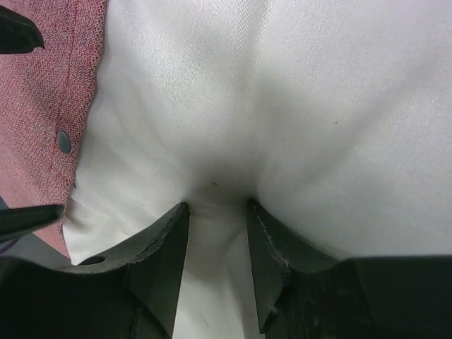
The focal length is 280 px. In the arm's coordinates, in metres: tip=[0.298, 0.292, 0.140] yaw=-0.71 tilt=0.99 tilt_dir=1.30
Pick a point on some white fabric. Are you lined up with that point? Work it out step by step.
White fabric: pixel (308, 106)
Where the gripper would land if lowered vertically: (217, 205)
Gap right in the picture ≈ 0.056 m
Gap up in the picture ≈ 0.042 m
Picture right, in the arm's axes = (cos(yaw), sin(yaw)) = (cos(-0.71), sin(-0.71)) = (0.758, -0.652)
Picture up, in the arm's axes = (-sin(yaw), cos(yaw)) = (0.652, 0.758)
Move = gap right × picture right + gap up × picture up = 0.056 × (0.758, -0.652) + 0.042 × (0.652, 0.758) = (0.070, -0.005) m
Target = tip + move = (0.298, 0.292) + (0.070, -0.005) = (0.368, 0.287) m
Distance to move = √(0.070² + (-0.005)²) = 0.070 m
Lined up (within 0.02 m)? 0.070 ≥ 0.02, so no
